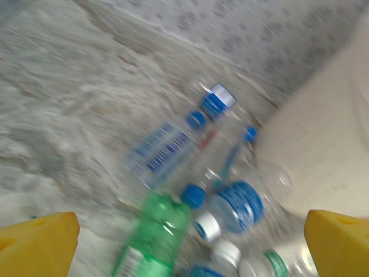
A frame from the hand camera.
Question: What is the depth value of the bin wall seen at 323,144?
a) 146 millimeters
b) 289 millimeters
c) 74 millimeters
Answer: b

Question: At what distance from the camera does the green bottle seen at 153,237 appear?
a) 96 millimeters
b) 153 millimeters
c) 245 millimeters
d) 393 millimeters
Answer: c

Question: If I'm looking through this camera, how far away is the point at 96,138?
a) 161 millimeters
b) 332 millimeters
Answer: b

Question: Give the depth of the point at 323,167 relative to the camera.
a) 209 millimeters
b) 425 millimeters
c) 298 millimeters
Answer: c

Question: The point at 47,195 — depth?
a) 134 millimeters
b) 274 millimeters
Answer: b

